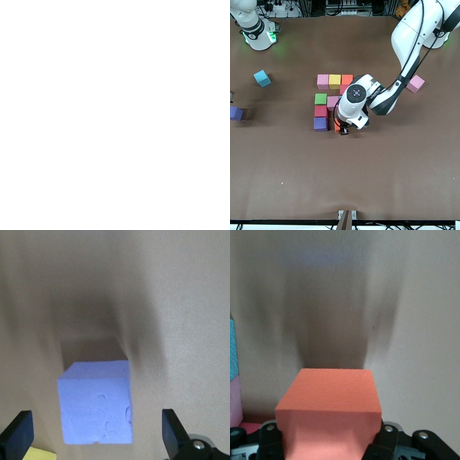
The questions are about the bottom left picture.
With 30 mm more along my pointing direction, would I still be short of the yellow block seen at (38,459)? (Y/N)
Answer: Y
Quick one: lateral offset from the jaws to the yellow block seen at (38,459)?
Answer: Left: 67 mm
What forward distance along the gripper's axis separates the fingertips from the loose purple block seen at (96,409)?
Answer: About 8 mm
